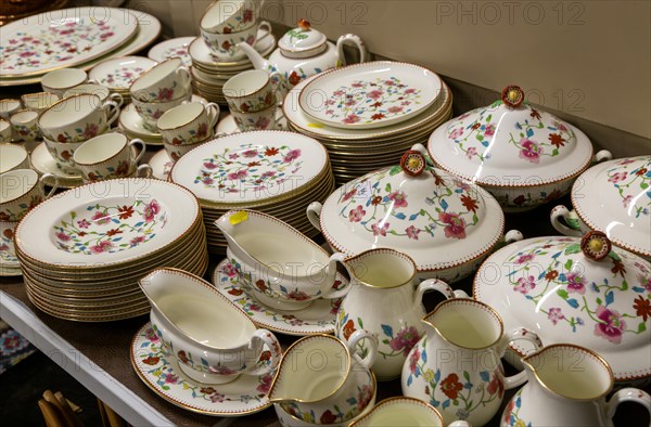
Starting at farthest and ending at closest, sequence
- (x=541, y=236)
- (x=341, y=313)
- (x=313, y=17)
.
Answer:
(x=313, y=17) > (x=541, y=236) > (x=341, y=313)

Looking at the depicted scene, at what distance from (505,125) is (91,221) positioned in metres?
0.77

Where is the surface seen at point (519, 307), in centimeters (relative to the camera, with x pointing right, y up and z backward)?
(27, -13, -103)

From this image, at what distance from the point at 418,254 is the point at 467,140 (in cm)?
30

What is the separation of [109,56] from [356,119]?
3.09 feet

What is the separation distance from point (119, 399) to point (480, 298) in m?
0.55

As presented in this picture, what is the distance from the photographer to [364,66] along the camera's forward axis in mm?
1734

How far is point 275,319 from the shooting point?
119cm

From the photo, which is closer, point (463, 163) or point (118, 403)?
point (118, 403)

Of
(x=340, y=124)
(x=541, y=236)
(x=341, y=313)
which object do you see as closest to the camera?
(x=341, y=313)

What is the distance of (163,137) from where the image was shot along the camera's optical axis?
157 cm

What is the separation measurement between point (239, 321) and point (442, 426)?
1.30 ft

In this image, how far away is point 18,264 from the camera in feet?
4.52

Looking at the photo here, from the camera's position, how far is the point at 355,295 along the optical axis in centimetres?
104

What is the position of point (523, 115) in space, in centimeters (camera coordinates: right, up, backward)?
(35, 17, -133)

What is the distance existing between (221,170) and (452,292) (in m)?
0.59

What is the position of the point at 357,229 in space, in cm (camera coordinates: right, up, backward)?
(5, -3, -120)

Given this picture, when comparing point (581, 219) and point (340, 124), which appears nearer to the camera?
point (581, 219)

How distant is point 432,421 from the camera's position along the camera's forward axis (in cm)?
88

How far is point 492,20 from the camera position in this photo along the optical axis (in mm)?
1520

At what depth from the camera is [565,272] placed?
1.03 m

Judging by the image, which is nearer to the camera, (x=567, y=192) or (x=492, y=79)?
(x=567, y=192)

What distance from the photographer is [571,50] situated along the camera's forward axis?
1.42 metres
